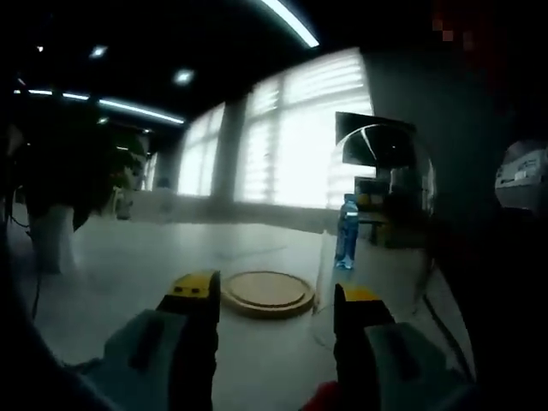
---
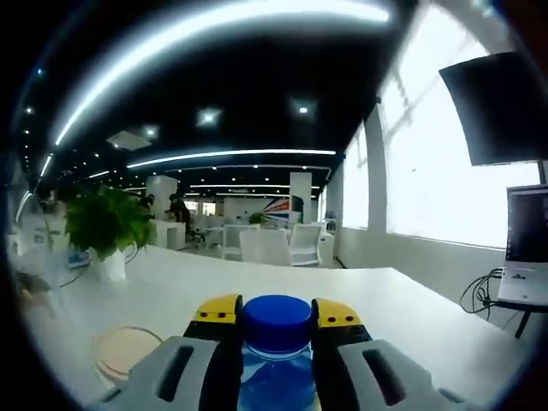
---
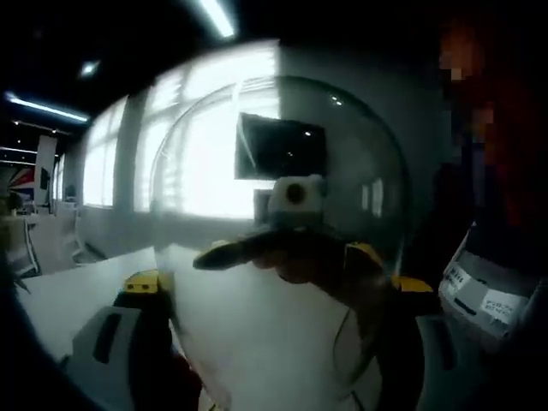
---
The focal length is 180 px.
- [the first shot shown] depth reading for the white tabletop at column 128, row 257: 0.33 meters.
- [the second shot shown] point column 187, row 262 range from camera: 0.84 meters.
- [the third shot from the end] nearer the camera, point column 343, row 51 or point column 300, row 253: Point column 300, row 253.
